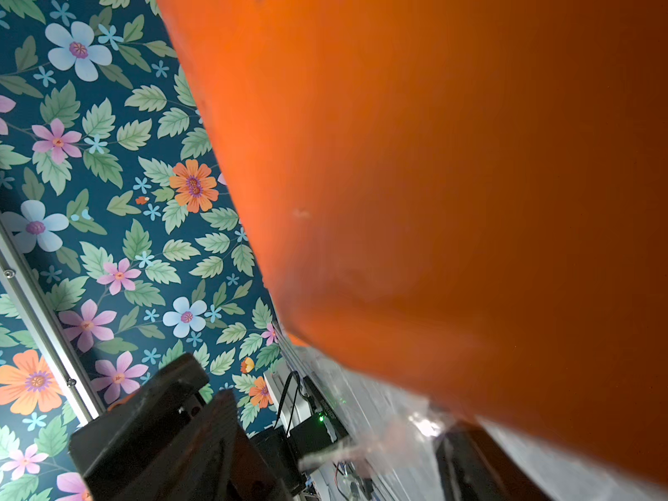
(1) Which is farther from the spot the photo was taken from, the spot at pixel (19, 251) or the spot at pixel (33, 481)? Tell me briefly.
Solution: The spot at pixel (33, 481) is deeper.
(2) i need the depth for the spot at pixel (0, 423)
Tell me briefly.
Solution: The spot at pixel (0, 423) sits about 50.5 cm away.
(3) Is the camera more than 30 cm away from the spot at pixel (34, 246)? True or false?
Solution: True
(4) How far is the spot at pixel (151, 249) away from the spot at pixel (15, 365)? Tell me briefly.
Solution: approx 28.6 cm
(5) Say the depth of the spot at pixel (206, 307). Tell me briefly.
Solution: Its depth is about 64.5 cm.
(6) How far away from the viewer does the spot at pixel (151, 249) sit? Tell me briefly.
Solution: Depth: 57.4 cm.
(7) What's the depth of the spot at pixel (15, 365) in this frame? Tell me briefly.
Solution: Estimated at 50.2 cm.
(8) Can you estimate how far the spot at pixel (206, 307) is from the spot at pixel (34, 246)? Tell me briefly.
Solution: It's about 31.2 cm.
